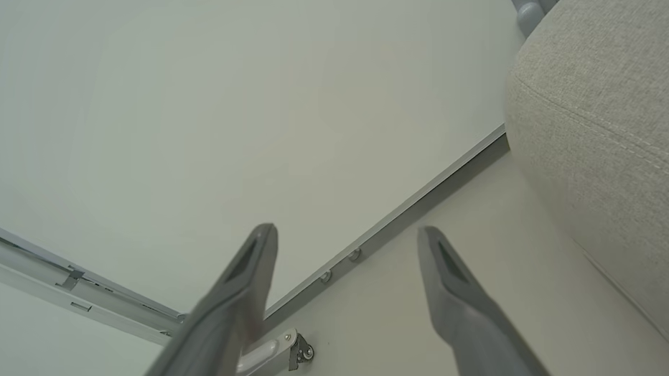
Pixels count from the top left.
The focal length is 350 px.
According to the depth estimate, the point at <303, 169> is 67 cm from the camera.
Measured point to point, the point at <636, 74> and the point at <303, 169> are 52 cm apart.
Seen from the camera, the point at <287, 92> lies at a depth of 59 cm.
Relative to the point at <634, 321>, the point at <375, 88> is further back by 20 cm.
